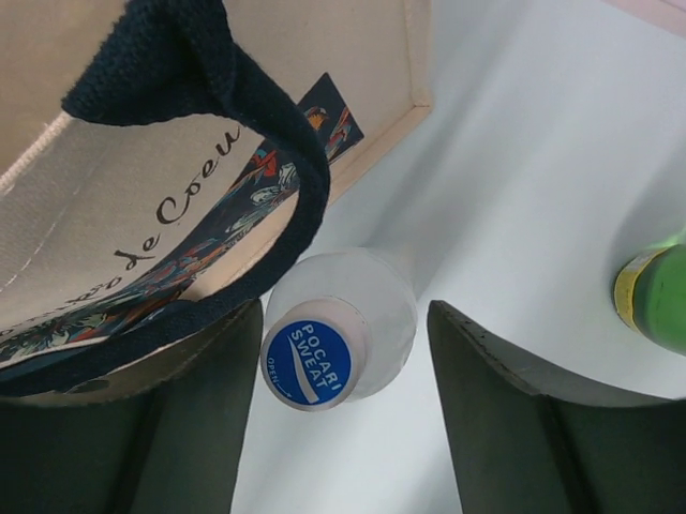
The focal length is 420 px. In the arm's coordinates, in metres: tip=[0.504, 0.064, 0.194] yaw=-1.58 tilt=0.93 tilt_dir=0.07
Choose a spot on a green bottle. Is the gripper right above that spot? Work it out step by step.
Green bottle: pixel (651, 283)
Where the gripper would land: (344, 306)
Error right in the image ~ 0.169 m
Error up in the image ~ 0.005 m
Image right, in the arm's axes = (cos(yaw), sin(yaw)) = (cos(-1.58), sin(-1.58)) = (-0.009, -1.000)
Image up, in the arm's axes = (-sin(yaw), cos(yaw)) = (1.000, -0.009)
Move = error right * image right + error up * image up = 0.169 * (-0.009, -1.000) + 0.005 * (1.000, -0.009) = (0.003, -0.169) m
New position = tip + move = (0.504, 0.064) + (0.003, -0.169) = (0.507, -0.105) m
Length of the move = sqrt(0.003**2 + (-0.169)**2) = 0.169 m
Lined up (within 0.02 m)? 0.169 >= 0.02, so no
